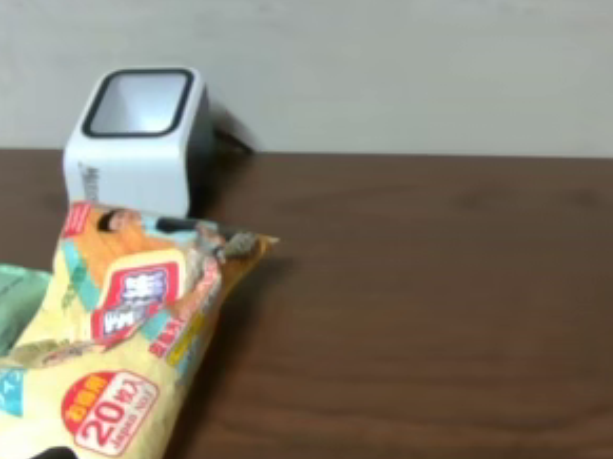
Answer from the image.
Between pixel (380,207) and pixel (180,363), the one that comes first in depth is pixel (180,363).
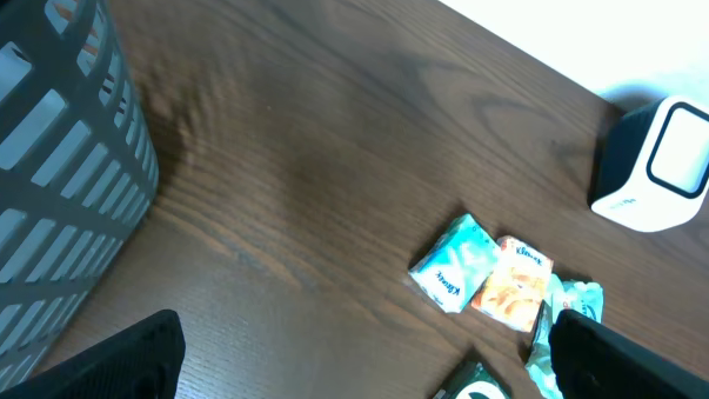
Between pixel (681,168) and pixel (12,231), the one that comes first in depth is pixel (12,231).
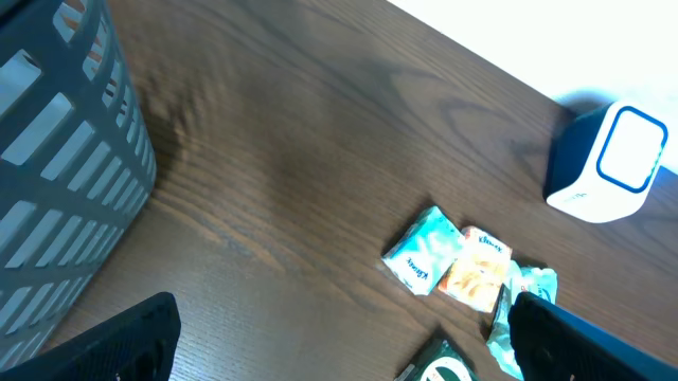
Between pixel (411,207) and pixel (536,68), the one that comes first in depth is pixel (411,207).
